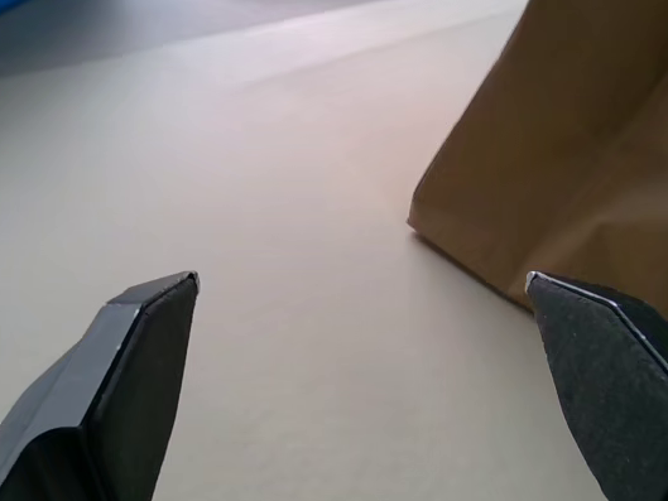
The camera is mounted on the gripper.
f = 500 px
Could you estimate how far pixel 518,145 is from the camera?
Approximately 18.8 centimeters.
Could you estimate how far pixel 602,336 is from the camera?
Approximately 8.0 centimeters.
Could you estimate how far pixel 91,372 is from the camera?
Approximately 6.4 centimeters.
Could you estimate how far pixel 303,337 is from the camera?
Approximately 16.6 centimeters.
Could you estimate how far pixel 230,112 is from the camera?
Approximately 25.4 centimeters.
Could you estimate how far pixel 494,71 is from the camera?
Approximately 18.1 centimeters.
